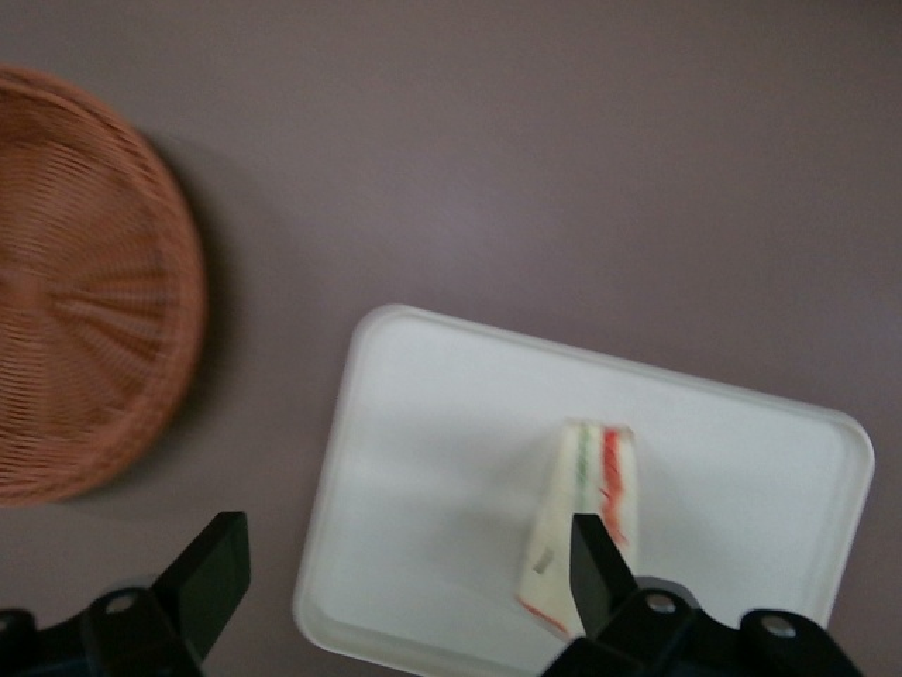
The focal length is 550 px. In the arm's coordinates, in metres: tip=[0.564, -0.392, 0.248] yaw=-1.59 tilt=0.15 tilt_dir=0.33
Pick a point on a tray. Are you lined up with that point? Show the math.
Tray: pixel (451, 452)
Going straight down, the gripper lands at: (454, 410)
Error right in the picture ≈ -0.002 m
Error up in the picture ≈ -0.031 m
Picture right, in the arm's axes = (cos(yaw), sin(yaw)) = (cos(-1.59), sin(-1.59)) = (-0.019, -1.000)
Picture up, in the arm's axes = (-sin(yaw), cos(yaw)) = (1.000, -0.019)
Move = error right × picture right + error up × picture up = -0.002 × (-0.019, -1.000) + (-0.031) × (1.000, -0.019) = (-0.031, 0.003) m
Target = tip + move = (0.564, -0.392) + (-0.031, 0.003) = (0.533, -0.389) m
Length of the move = √((-0.031)² + 0.003²) = 0.031 m
Lined up (within 0.02 m)? 0.031 ≥ 0.02, so no
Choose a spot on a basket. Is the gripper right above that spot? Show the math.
Basket: pixel (86, 281)
Going straight down, the gripper lands at: (454, 410)
Error right in the picture ≈ -0.271 m
Error up in the picture ≈ 0.098 m
Picture right, in the arm's axes = (cos(yaw), sin(yaw)) = (cos(-1.59), sin(-1.59)) = (-0.019, -1.000)
Picture up, in the arm's axes = (-sin(yaw), cos(yaw)) = (1.000, -0.019)
Move = error right × picture right + error up × picture up = -0.271 × (-0.019, -1.000) + 0.098 × (1.000, -0.019) = (0.103, 0.269) m
Target = tip + move = (0.564, -0.392) + (0.103, 0.269) = (0.667, -0.123) m
Length of the move = √(0.103² + 0.269²) = 0.288 m
Lined up (within 0.02 m)? 0.288 ≥ 0.02, so no
